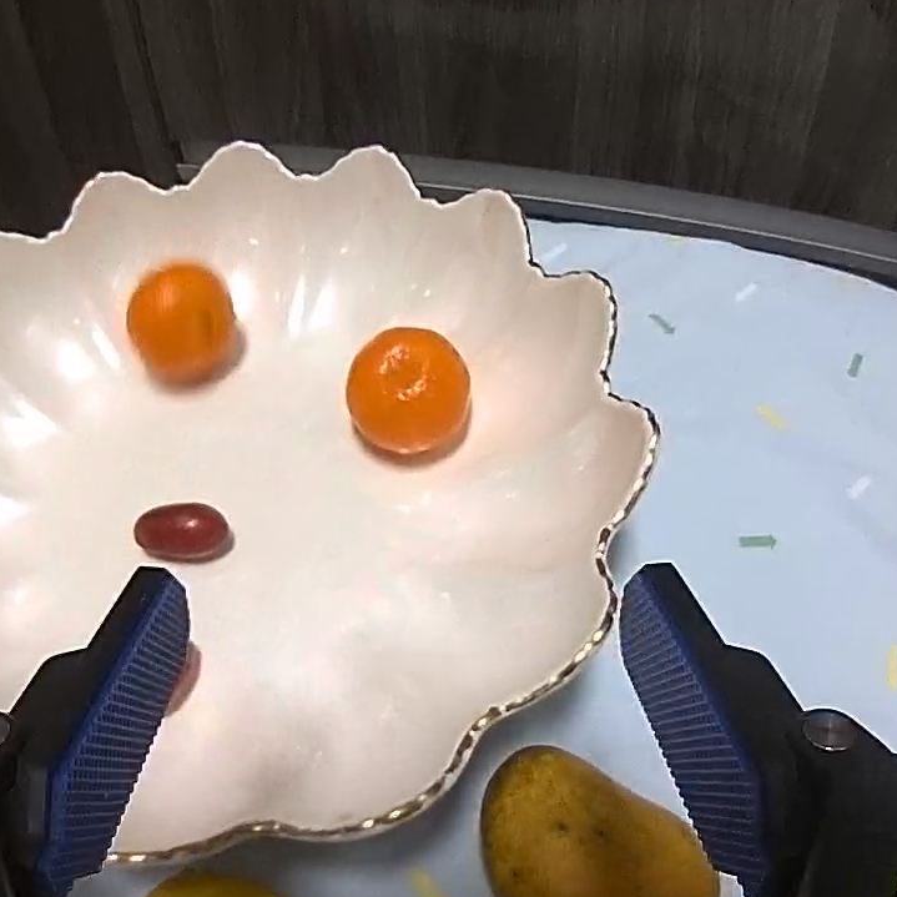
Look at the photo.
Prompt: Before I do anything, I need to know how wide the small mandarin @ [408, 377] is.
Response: 0.044 metres

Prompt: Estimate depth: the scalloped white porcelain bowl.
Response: 0.243 metres

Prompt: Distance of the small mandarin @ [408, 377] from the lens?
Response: 0.266 metres

